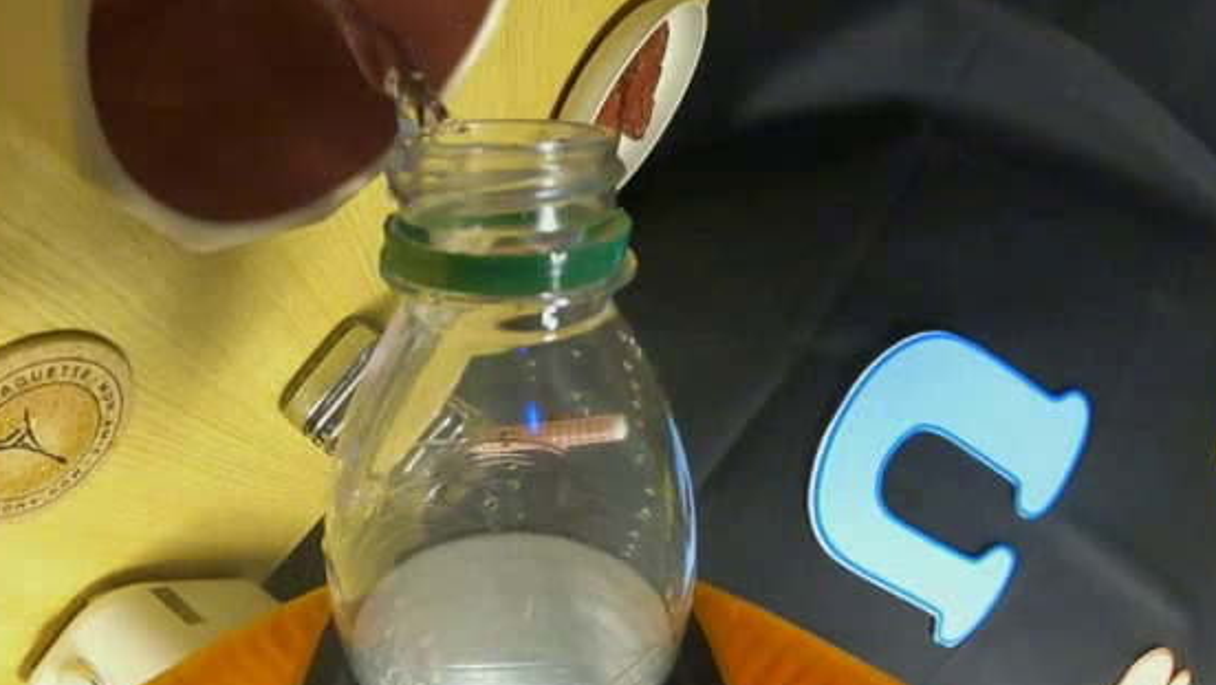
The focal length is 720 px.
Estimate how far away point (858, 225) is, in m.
0.742
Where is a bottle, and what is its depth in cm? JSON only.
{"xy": [514, 498], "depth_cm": 9.2}
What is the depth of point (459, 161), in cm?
8.7
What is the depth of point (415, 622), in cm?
9.4
